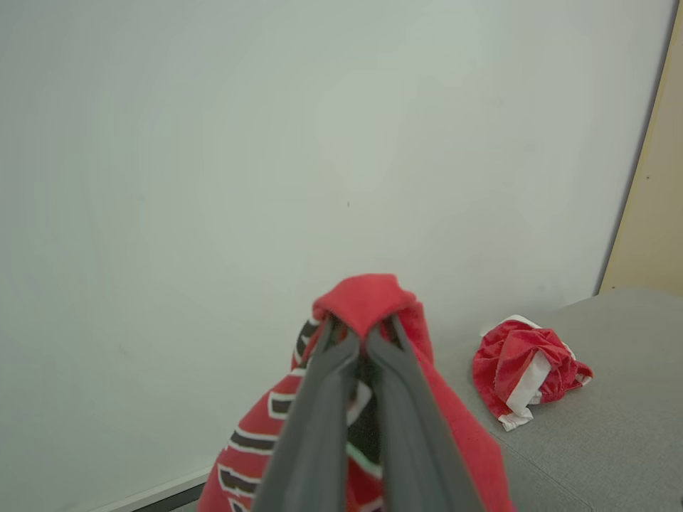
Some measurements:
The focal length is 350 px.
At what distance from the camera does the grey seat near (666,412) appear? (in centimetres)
Close to 46.8 cm.
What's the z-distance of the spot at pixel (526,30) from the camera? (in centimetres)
Roughly 82.7 cm.
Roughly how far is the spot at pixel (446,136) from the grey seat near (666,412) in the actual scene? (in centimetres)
It comes to 64.2 cm.
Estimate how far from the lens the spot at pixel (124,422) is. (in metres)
I'd estimate 0.555 m.
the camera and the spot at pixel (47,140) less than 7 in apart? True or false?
false
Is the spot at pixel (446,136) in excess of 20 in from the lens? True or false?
true
